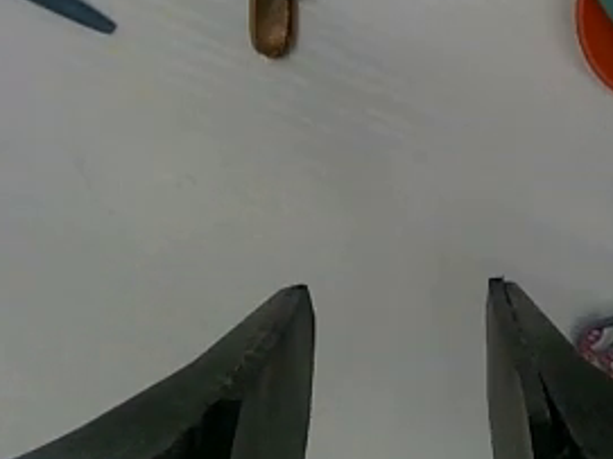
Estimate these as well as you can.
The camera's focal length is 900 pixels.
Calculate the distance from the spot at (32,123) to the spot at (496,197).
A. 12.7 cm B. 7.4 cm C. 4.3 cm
A.
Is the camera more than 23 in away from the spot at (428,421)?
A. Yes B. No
B.
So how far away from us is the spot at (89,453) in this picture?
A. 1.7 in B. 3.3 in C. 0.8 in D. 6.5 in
B.
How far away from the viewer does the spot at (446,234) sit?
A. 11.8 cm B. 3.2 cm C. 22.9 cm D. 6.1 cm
C.
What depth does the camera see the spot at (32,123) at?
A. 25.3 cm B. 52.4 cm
A.
